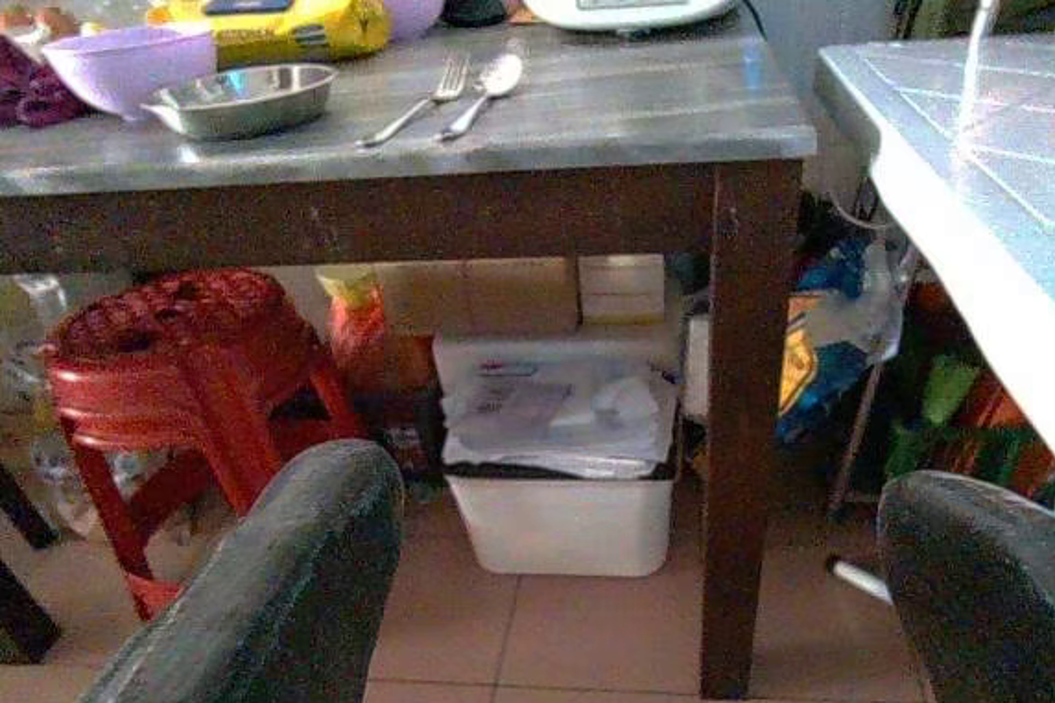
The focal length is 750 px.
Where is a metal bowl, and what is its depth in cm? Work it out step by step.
Position in the image: (203, 111)
Endpoints: (159, 117), (328, 89)
Size in the image = √((328 − 159)² + (117 − 89)²) = 171 px
Actual size ≈ 13.2 cm
Distance = focal length × actual size / size in the image = 750 × 13.2 / 171 = 57.9 cm
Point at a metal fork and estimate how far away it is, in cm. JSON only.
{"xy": [452, 82], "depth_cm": 70.4}
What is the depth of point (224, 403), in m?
0.88
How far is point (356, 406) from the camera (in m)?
1.26
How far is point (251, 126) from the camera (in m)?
0.59
